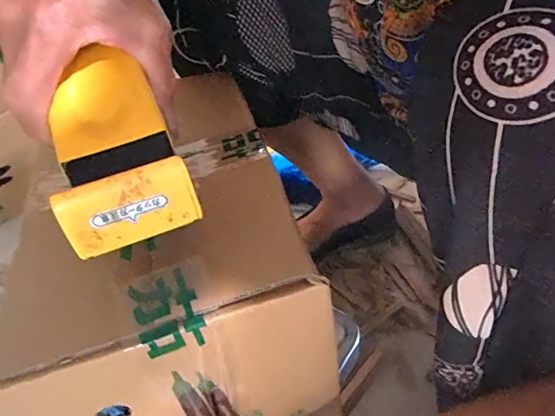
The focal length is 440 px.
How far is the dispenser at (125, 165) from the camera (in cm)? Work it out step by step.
Opposite edges: (79, 51), (154, 237)
True size ≈ 10.6 cm
Size in the image = √((154 − 79)² + (237 − 51)²) = 201 px
Distance = focal length × true size ÷ size in the image = 440 × 10.6 ÷ 201 = 23.2 cm
